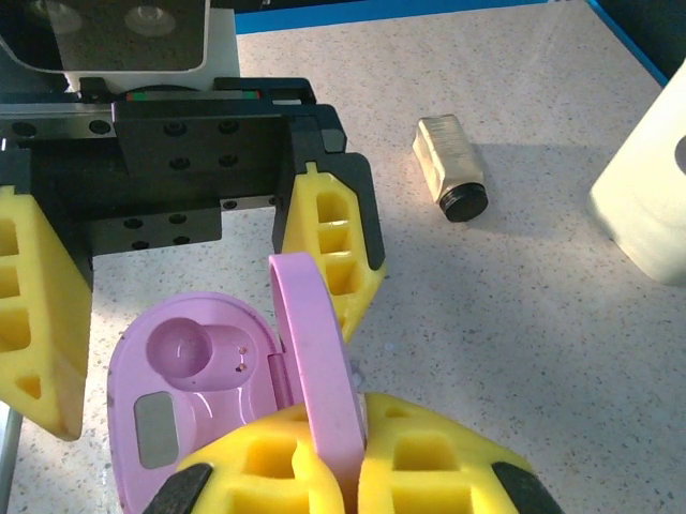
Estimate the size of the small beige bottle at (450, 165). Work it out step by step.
Real size ≈ 11.0 cm
Edge pixels: (431, 117), (472, 218)
Size in pixels = sqrt((472 - 431)^2 + (218 - 117)^2) = 109 px
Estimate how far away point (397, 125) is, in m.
0.472
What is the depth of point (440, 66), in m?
0.528
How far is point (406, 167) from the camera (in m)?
0.441
